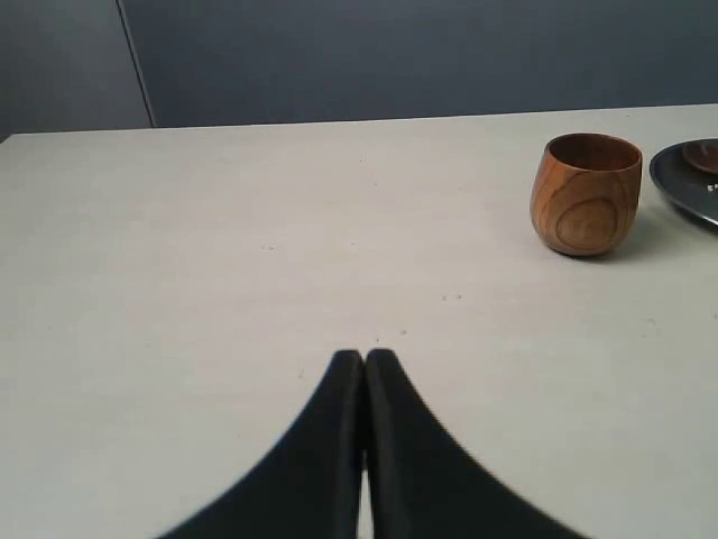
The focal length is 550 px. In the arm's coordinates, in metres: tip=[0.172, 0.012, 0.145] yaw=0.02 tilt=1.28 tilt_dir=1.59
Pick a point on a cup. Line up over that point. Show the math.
Cup: pixel (586, 194)
Going straight down, the gripper lands: below the picture
Offset right in the picture: about 0.157 m
Offset up in the picture: about 0.253 m
Picture right, in the arm's axes = (cos(yaw), sin(yaw)) = (cos(0.02), sin(0.02)) = (1.000, 0.020)
Picture up, in the arm's axes = (-sin(yaw), cos(yaw)) = (-0.020, 1.000)
Move = offset right * picture right + offset up * picture up = 0.157 * (1.000, 0.020) + 0.253 * (-0.020, 1.000) = (0.152, 0.256) m
Target = tip + move = (0.172, 0.012) + (0.152, 0.256) = (0.324, 0.268) m
Length of the move = sqrt(0.152^2 + 0.256^2) = 0.298 m
Already lined up (within 0.02 m)? 0.298 >= 0.02, so no
